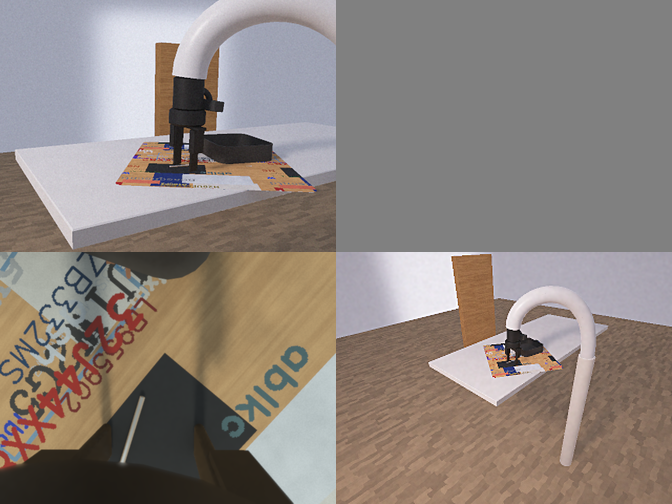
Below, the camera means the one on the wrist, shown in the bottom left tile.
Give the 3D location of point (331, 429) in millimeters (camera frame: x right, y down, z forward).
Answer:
(99, 31, 126)

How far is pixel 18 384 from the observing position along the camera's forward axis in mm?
132

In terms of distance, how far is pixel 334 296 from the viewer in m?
0.119

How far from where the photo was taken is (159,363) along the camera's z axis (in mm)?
127

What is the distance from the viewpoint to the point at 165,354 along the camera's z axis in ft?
0.413

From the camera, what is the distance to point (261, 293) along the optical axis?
0.120m

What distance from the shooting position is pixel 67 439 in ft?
0.439

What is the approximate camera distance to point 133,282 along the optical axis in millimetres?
122

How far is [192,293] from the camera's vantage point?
122 mm

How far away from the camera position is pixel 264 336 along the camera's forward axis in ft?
0.402
